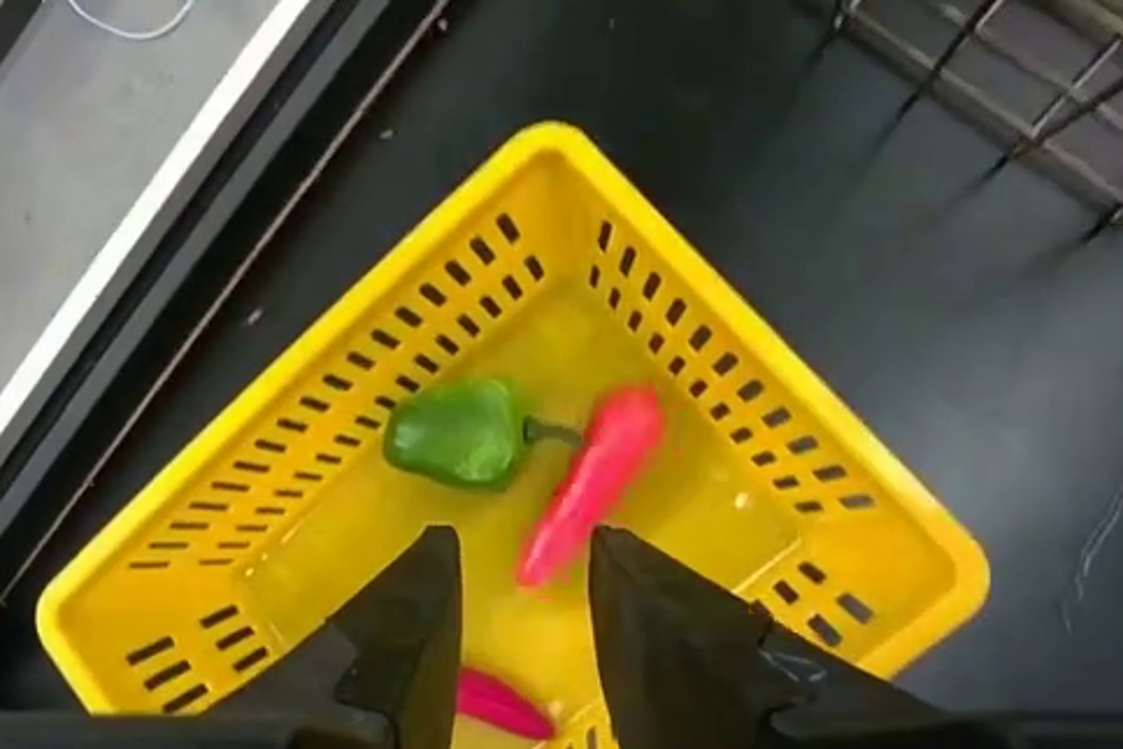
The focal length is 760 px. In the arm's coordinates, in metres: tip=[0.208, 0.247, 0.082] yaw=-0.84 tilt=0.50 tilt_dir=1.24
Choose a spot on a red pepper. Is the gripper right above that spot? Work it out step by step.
Red pepper: pixel (624, 433)
Where the gripper would land: (578, 530)
Error right in the picture ≈ 0.012 m
Error up in the picture ≈ 0.022 m
Picture right, in the arm's axes = (cos(yaw), sin(yaw)) = (cos(-0.84), sin(-0.84)) = (0.667, -0.745)
Picture up, in the arm's axes = (-sin(yaw), cos(yaw)) = (0.745, 0.667)
Move = error right × picture right + error up × picture up = 0.012 × (0.667, -0.745) + 0.022 × (0.745, 0.667) = (0.024, 0.006) m
Target = tip + move = (0.208, 0.247) + (0.024, 0.006) = (0.232, 0.253) m
Distance to move = √(0.024² + 0.006²) = 0.025 m
Lined up (within 0.02 m)? 0.025 ≥ 0.02, so no
